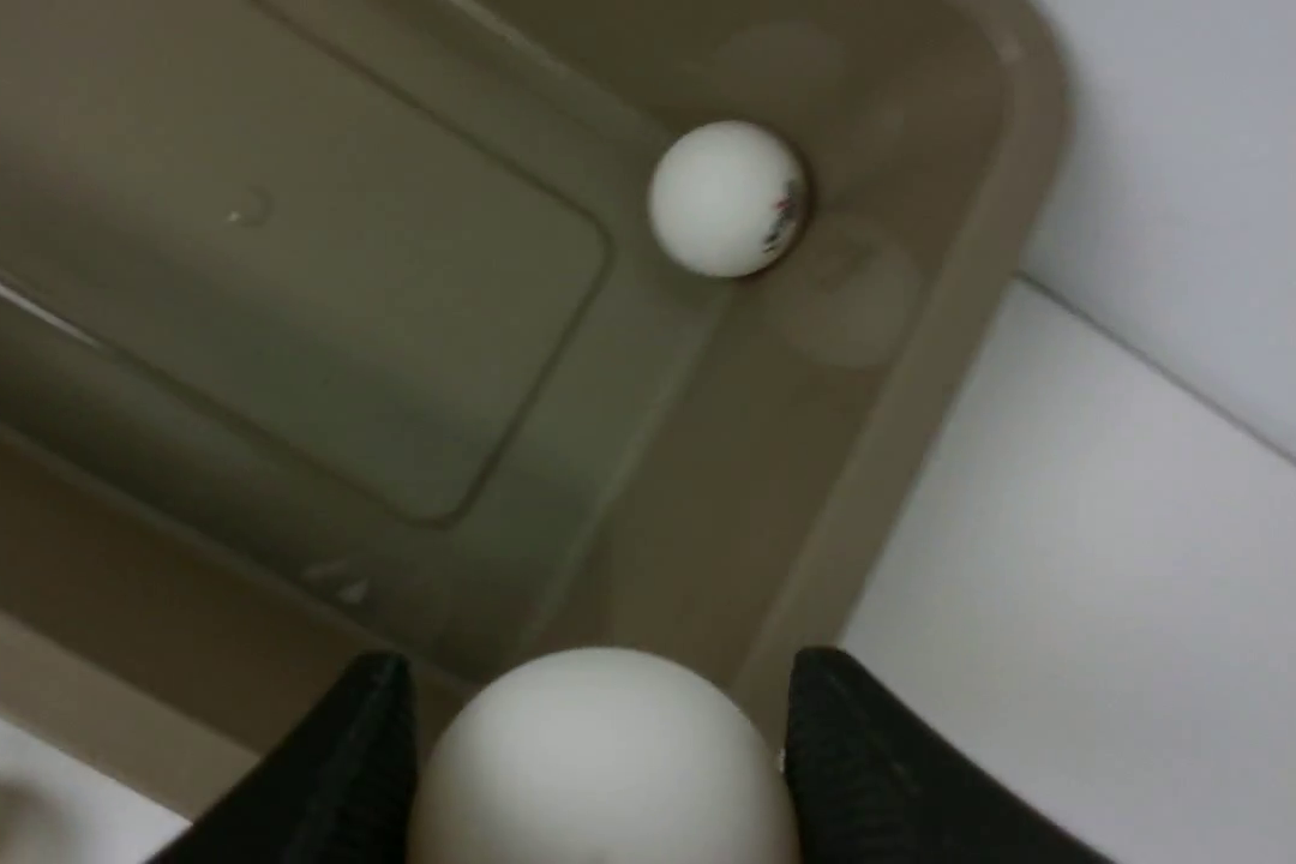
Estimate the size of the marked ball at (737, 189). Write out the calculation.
Physical size ≈ 4.0 cm
Opposite edges: (670, 257), (785, 142)
Size in pixels = √((785 - 670)² + (257 - 142)²) = 163 px
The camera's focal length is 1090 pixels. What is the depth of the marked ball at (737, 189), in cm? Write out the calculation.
Depth = focal length × physical size / size in pixels = 1090 × 4.0 / 163 = 26.7 cm
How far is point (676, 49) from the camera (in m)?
0.280
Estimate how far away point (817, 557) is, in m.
0.205
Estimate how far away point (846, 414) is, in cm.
22.1
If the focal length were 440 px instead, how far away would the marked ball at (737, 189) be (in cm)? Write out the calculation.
Depth = focal length × physical size / size in pixels = 440 × 4.0 / 163 = 10.8 cm
